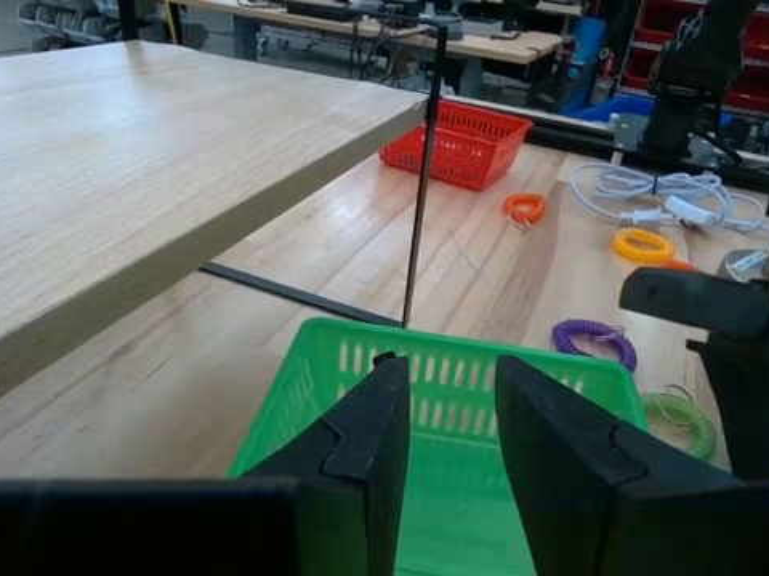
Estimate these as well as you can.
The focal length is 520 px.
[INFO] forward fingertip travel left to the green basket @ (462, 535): 3.2 inches
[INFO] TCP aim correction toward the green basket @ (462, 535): 0.5 inches to the right and 4.9 inches down
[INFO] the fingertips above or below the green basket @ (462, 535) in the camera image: above
